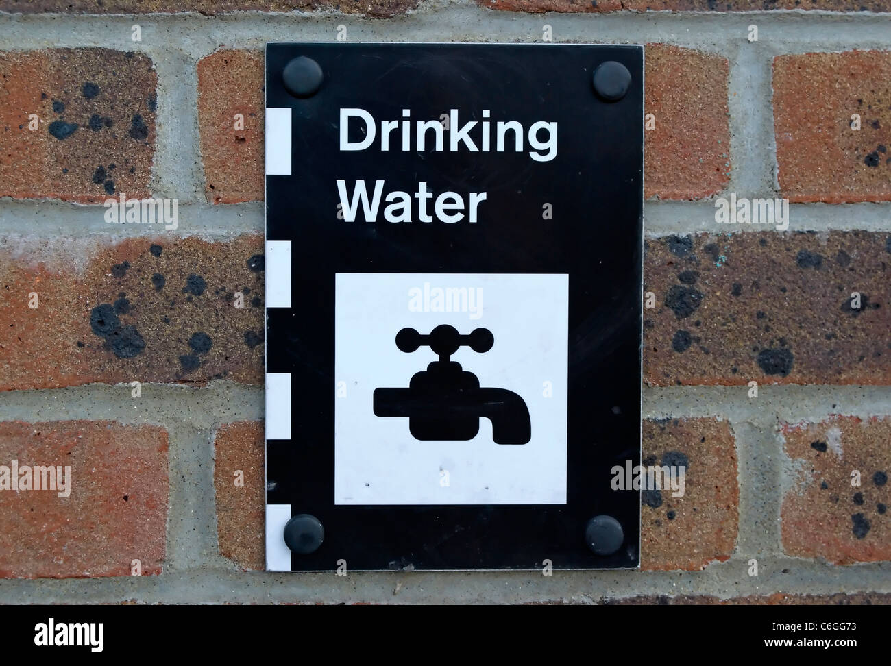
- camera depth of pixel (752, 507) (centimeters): 33.3
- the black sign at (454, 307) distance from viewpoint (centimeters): 32.6
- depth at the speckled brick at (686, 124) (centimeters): 32.9
